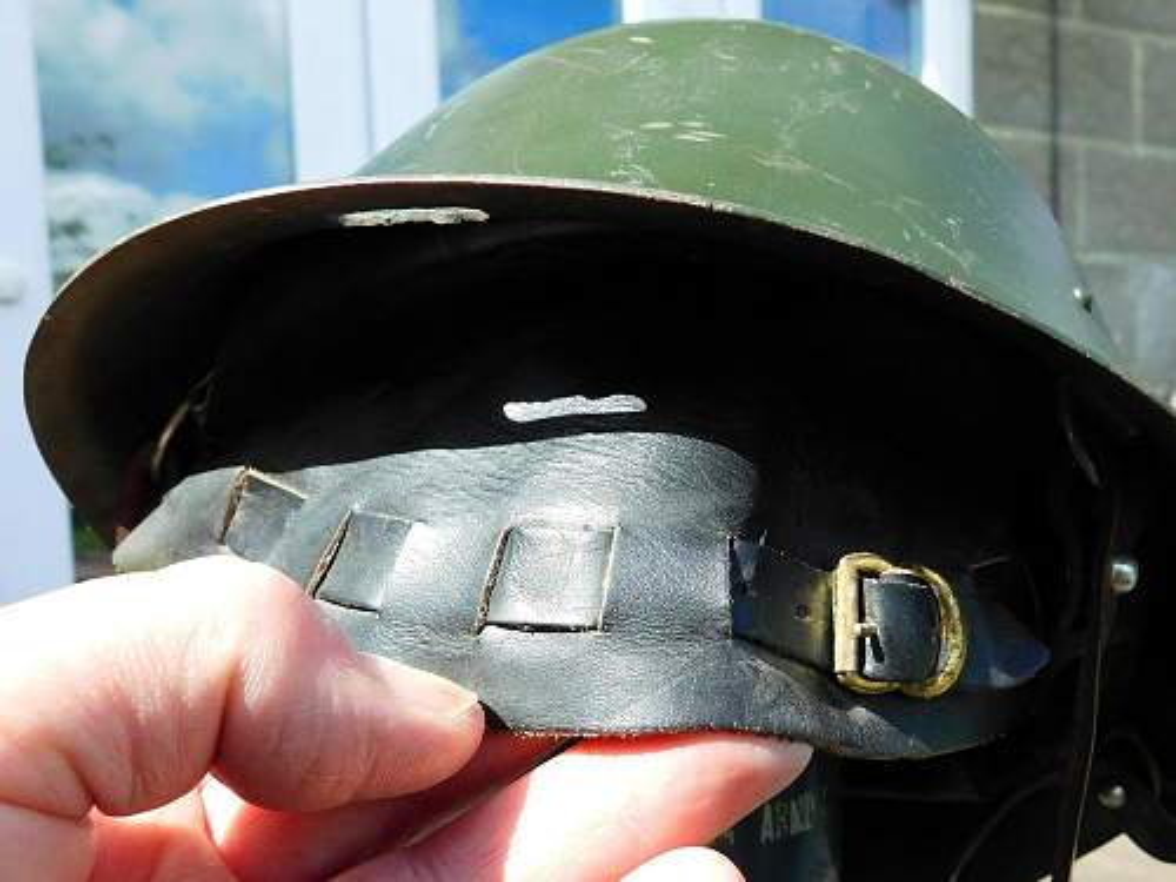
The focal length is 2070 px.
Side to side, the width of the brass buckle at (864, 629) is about 2.2 cm.
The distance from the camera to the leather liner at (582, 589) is 29.9 cm.
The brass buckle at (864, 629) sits 31.0 cm from the camera.
